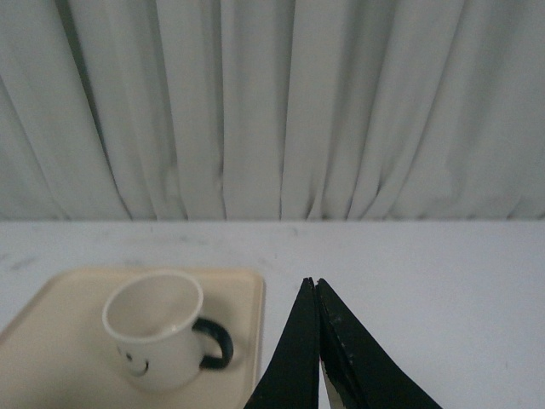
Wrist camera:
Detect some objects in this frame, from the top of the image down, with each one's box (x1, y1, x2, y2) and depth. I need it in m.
1. white curtain: [0, 0, 545, 220]; 0.514 m
2. beige tray: [0, 268, 263, 409]; 0.388 m
3. white mug: [102, 270, 233, 391]; 0.395 m

